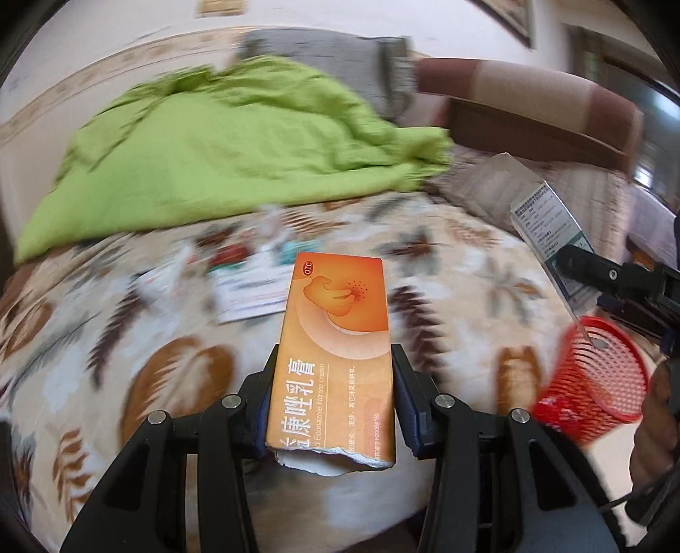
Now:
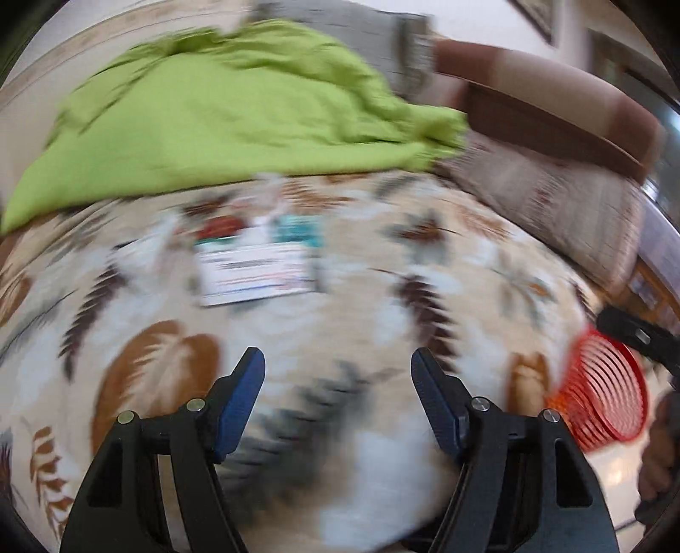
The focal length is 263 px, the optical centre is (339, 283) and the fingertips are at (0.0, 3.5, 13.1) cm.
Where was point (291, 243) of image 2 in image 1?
[294, 265]
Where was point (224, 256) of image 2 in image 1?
[235, 278]
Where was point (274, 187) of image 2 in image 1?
[275, 217]
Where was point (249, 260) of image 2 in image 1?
[257, 281]
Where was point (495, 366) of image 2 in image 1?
[483, 360]
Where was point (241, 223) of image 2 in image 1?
[248, 250]
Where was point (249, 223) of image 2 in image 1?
[255, 250]
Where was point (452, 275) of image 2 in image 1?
[441, 283]
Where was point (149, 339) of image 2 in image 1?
[171, 352]
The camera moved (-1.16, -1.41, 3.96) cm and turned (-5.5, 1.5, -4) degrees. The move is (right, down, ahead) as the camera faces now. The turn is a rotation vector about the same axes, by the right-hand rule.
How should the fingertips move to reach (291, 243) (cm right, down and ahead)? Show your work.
Match in image 1: (294, 265)
Lens distortion: small
Without the rotation = (294, 265) rotated by (5.5, -1.5, 4) degrees = (289, 236)
Parallax in y = 236 - 243 = -7 px, too small to triangulate
Depth ~ 26.5 cm
Right of the camera = (x - centre x) * depth / focal length = (291 - 339) * 26.5 / 263 = -4.8 cm
Down from the camera = (y - centre y) * depth / focal length = (243 - 283) * 26.5 / 263 = -4.0 cm
From the fingertips = (right, down, depth) - fingertips = (-4.8, -4.0, 26.5) - (0.0, 3.5, 13.1) = (-4.8, -7.5, 13.4) cm
Would the fingertips close on that exact spot? no
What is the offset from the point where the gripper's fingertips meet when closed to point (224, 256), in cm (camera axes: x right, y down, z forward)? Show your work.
Match in image 1: (235, 278)
Lens distortion: too large to triangulate
Depth ~ 23.5 cm
Right of the camera ~ -11.1 cm
Down from the camera ~ -2.6 cm
From the fingertips = (right, down, depth) - fingertips = (-11.1, -2.6, 23.5) - (0.0, 3.5, 13.1) = (-11.1, -6.1, 10.4) cm
Would the fingertips close on that exact spot? no
